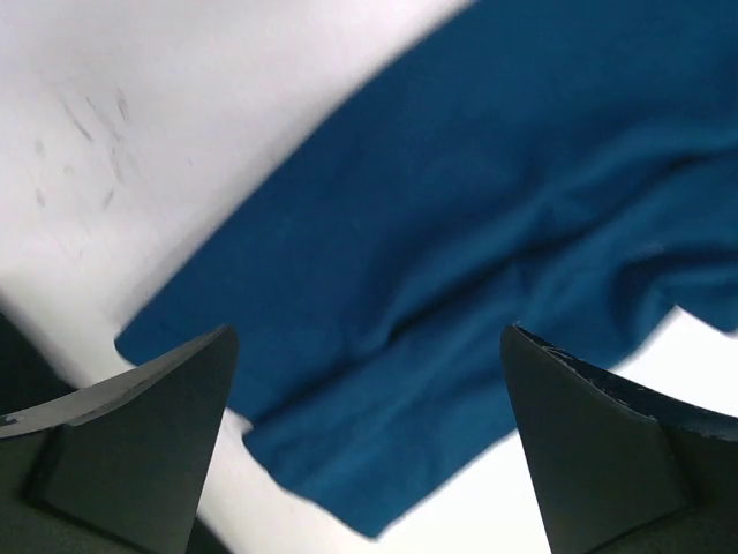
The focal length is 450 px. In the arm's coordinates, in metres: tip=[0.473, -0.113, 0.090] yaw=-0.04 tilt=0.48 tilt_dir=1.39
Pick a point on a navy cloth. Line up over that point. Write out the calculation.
Navy cloth: at (532, 173)
Spot straight below the gripper: (358, 263)
Gap right in the image ≈ 0.076 m
Gap up in the image ≈ 0.041 m
Image right, in the arm's axes = (cos(yaw), sin(yaw)) = (cos(-0.04), sin(-0.04)) = (0.999, -0.040)
Image up, in the arm's axes = (-sin(yaw), cos(yaw)) = (0.040, 0.999)
Move = gap right * image right + gap up * image up = 0.076 * (0.999, -0.040) + 0.041 * (0.040, 0.999) = (0.078, 0.038) m
Target = tip + move = (0.473, -0.113) + (0.078, 0.038) = (0.551, -0.075) m
Length of the move = sqrt(0.078^2 + 0.038^2) = 0.087 m
Lined up before moving (within 0.02 m)? 0.087 >= 0.02, so no
